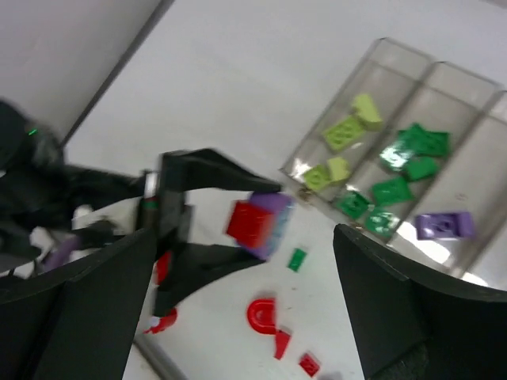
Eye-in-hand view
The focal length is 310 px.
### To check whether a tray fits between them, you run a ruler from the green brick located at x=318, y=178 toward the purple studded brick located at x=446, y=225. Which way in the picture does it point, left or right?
Right

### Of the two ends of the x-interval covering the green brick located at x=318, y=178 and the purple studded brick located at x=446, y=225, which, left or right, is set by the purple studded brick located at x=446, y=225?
Right

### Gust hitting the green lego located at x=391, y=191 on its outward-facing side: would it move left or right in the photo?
Left

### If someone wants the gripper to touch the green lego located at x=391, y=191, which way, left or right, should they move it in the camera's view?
Right

